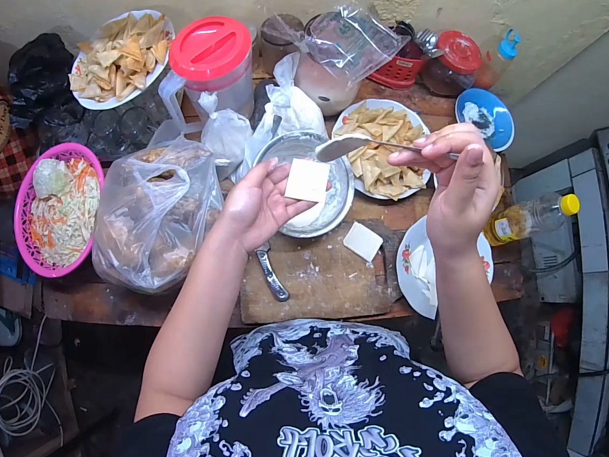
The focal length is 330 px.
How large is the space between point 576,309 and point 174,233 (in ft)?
5.771

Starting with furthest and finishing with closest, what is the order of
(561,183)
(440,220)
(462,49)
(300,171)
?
(561,183) > (462,49) > (300,171) > (440,220)

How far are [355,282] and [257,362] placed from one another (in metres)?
0.315

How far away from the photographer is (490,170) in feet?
0.742

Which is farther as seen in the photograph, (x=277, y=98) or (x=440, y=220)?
(x=277, y=98)

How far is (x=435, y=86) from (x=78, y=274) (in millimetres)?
885

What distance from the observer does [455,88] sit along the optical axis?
64.2cm

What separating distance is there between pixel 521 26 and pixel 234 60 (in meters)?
0.617

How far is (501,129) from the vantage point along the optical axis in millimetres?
639

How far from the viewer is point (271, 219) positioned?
40.4cm

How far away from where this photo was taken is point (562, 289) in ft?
4.139

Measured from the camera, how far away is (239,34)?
0.434 metres

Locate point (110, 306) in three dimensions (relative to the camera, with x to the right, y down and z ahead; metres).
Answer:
(-0.399, 0.159, 0.578)

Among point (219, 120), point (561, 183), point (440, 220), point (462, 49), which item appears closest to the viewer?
point (440, 220)

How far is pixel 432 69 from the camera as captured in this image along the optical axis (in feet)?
2.006

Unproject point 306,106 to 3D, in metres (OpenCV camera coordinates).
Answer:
(0.001, -0.219, 0.570)

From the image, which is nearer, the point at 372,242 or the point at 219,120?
the point at 219,120

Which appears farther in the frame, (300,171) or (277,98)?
(277,98)

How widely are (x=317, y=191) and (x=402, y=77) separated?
1.330 feet

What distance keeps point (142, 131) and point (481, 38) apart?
76.8 cm

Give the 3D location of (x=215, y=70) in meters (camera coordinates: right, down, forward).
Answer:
(-0.141, -0.240, 0.452)

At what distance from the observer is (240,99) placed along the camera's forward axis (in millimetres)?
559

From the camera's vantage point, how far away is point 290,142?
549 millimetres
